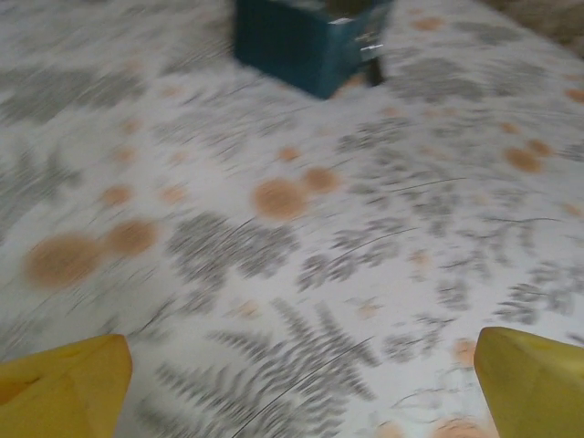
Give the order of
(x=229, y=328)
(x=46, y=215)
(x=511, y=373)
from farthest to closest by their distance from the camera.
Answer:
1. (x=46, y=215)
2. (x=229, y=328)
3. (x=511, y=373)

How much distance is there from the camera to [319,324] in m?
0.213

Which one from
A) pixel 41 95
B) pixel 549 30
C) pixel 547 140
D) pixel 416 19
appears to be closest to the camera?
pixel 41 95

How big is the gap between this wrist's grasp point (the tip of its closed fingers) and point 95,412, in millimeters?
50

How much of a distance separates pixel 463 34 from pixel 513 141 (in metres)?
0.275

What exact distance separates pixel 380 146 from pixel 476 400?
0.717 feet

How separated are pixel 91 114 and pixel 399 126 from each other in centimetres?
28.5

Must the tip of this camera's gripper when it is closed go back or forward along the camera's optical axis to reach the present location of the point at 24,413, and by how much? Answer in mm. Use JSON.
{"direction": "back", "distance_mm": 33}

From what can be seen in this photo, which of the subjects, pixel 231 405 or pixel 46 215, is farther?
pixel 46 215

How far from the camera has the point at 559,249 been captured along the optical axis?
28.5 centimetres

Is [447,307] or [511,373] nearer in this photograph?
[511,373]

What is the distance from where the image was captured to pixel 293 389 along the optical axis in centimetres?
18.8

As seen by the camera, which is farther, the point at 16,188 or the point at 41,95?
the point at 41,95

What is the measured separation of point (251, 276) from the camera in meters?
0.227

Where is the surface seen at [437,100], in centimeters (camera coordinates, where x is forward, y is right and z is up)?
(40.6, 16.4, 13.7)

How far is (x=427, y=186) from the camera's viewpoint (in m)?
0.309

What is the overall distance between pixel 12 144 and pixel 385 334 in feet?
0.982

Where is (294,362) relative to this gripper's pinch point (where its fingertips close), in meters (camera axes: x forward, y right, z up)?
(0.103, -0.002, -0.045)

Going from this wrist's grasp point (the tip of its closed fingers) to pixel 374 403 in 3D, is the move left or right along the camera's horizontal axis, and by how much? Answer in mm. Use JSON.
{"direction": "right", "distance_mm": 41}

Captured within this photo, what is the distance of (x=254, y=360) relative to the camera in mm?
194

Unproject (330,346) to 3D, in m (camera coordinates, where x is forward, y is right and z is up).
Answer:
(0.206, 0.021, -0.073)

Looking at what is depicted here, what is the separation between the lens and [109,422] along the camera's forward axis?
8.6cm

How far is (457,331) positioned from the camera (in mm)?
224

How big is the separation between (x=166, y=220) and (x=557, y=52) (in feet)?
2.166

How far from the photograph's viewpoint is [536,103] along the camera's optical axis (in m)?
0.442

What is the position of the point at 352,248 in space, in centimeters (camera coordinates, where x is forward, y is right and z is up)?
(25.3, 4.1, -2.1)

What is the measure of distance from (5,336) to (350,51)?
0.351 m
